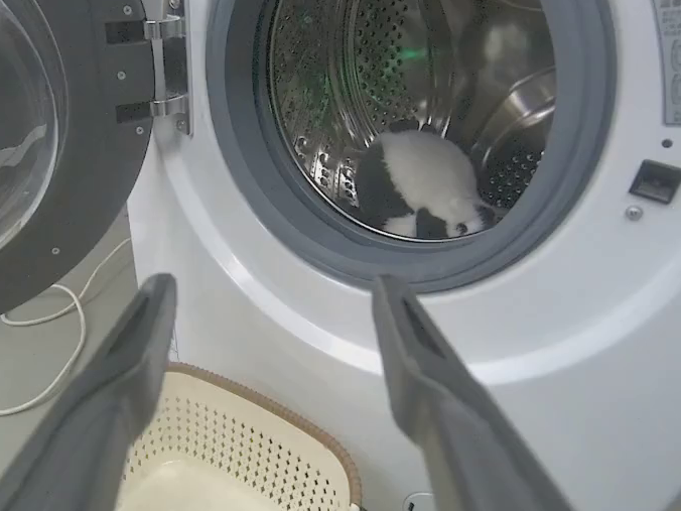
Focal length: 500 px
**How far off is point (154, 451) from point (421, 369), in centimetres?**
around 62.4 cm

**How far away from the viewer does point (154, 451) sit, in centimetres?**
around 60.6 cm

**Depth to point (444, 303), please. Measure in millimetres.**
around 428 mm

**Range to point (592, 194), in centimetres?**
around 33.6 cm

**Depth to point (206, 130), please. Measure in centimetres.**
around 50.2 cm

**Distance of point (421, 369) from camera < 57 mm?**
no

